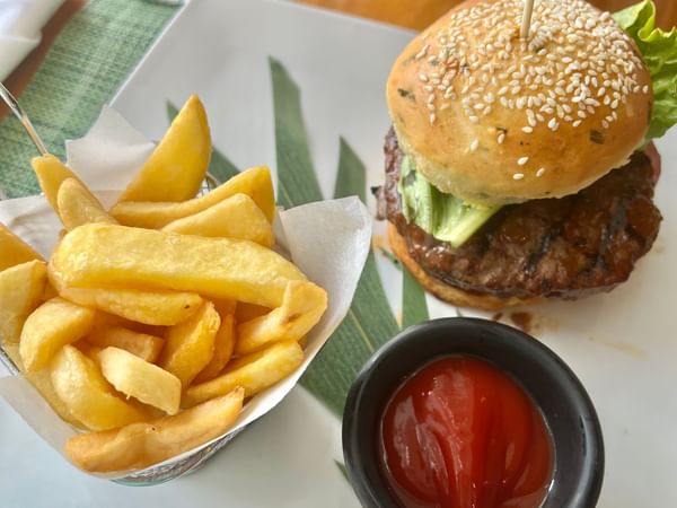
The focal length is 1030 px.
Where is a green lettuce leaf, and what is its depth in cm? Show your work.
Location: (439, 208)
Edges: (399, 183), (474, 231)
Size in pixels = √((474 - 399)² + (231 - 183)²) = 89 px
Physical size ≈ 3.3 cm
Depth = focal length × physical size / size in pixels = 1030 × 3.3 / 89 = 38.2 cm
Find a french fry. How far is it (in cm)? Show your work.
Location: (170, 264)
Edges: (55, 251), (304, 278)
Size in pixels = √((304 - 55)² + (278 - 251)²) = 250 px
Physical size ≈ 7.5 cm
Depth = focal length × physical size / size in pixels = 1030 × 7.5 / 250 = 30.9 cm
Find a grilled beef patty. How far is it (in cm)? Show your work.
Location: (542, 236)
Edges: (409, 243), (657, 229)
Size in pixels = √((657 - 409)² + (243 - 229)²) = 248 px
Physical size ≈ 9.1 cm
Depth = focal length × physical size / size in pixels = 1030 × 9.1 / 248 = 37.8 cm
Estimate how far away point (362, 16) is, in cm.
47.2
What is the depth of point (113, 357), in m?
0.304
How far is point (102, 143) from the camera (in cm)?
36.7
